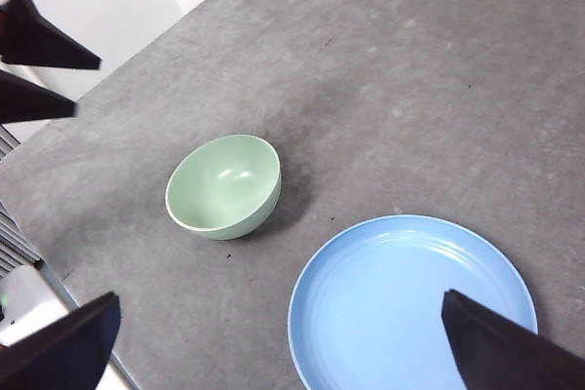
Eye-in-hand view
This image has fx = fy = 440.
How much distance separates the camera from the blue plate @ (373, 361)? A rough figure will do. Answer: 37 centimeters
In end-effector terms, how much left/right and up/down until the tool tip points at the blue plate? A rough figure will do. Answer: right: 8 centimeters, then down: 19 centimeters
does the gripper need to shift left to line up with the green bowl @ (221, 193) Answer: yes
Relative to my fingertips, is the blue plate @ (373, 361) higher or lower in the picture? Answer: lower
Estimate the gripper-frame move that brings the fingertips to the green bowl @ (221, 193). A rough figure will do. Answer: left: 7 centimeters, then down: 12 centimeters, then forward: 41 centimeters
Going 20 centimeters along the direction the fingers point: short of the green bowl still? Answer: yes
